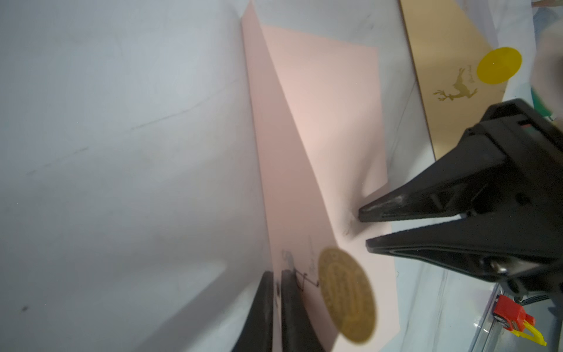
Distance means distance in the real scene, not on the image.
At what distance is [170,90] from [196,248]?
0.067m

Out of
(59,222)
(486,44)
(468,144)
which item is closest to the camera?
(59,222)

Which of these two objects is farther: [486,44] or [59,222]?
[486,44]

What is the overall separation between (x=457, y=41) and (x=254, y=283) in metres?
0.230

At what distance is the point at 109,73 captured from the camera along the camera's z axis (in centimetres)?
7.5

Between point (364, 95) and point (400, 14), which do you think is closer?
point (364, 95)

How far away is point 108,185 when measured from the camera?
75mm

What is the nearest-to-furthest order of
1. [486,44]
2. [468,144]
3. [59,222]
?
[59,222] → [468,144] → [486,44]

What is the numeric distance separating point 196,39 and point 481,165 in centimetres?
14.9

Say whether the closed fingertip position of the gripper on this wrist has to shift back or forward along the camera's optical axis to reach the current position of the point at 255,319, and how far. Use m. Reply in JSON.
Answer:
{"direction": "back", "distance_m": 0.029}

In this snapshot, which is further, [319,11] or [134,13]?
[319,11]

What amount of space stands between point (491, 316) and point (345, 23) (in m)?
0.421

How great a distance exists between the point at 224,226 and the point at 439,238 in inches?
4.20

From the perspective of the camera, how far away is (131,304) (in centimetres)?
8.0

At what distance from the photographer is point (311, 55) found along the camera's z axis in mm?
106

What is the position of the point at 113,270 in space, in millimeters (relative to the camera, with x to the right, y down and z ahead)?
(-64, 36, 76)

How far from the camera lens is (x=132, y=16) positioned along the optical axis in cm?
7.8

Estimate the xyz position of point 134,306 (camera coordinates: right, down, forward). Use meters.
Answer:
(-0.059, 0.051, 0.080)

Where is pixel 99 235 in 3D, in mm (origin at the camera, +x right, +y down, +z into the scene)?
(-67, 23, 74)

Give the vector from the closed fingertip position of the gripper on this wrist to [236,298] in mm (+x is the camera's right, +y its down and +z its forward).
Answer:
(-22, 11, 6)

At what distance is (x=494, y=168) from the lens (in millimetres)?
98

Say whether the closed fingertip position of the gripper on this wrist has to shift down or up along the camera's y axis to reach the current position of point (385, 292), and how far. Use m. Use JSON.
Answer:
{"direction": "down", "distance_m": 0.038}

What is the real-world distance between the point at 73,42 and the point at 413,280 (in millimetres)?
264

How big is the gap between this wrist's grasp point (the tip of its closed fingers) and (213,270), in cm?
3.2

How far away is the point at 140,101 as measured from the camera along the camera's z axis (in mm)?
79

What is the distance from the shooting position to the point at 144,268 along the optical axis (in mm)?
81

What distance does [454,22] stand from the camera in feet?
0.517
